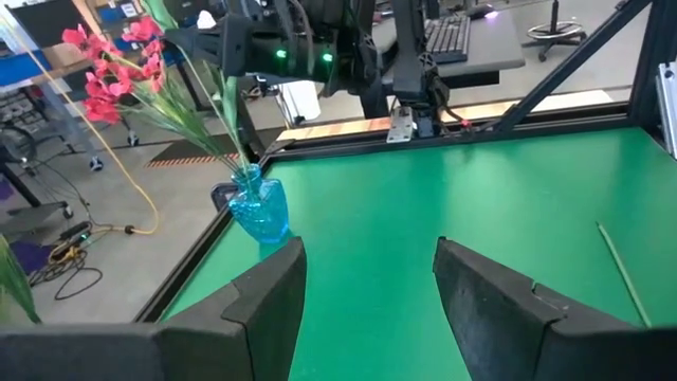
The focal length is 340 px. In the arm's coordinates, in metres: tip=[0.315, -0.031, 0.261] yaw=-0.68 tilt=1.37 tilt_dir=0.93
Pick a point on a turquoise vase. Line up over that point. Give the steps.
Turquoise vase: at (257, 210)
Spot straight below the gripper: below the image
Offset right in the image ≈ -0.177 m
Offset up in the image ≈ 0.343 m
Image right, in the arm's axes = (cos(yaw), sin(yaw)) = (cos(-0.68), sin(-0.68)) = (0.778, -0.629)
Image up, in the arm's axes = (-sin(yaw), cos(yaw)) = (0.629, 0.778)
Move = offset right × image right + offset up × image up = -0.177 × (0.778, -0.629) + 0.343 × (0.629, 0.778) = (0.078, 0.378) m
Goal = tip + move = (0.315, -0.031) + (0.078, 0.378) = (0.393, 0.347) m
Length of the move = √(0.078² + 0.378²) = 0.386 m
Lined up before moving (within 0.02 m)? 0.386 ≥ 0.02, so no
